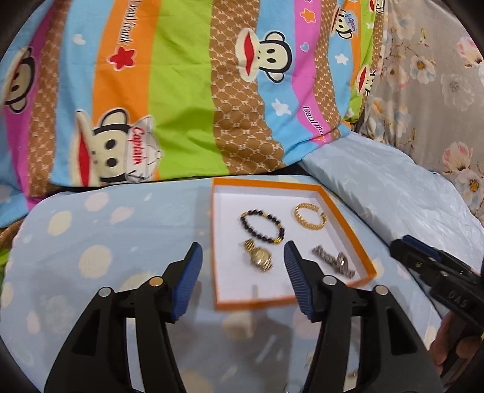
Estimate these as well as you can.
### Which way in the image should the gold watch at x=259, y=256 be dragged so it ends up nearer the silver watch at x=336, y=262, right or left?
Right.

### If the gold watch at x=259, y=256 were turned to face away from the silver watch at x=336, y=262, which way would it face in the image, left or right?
Left.

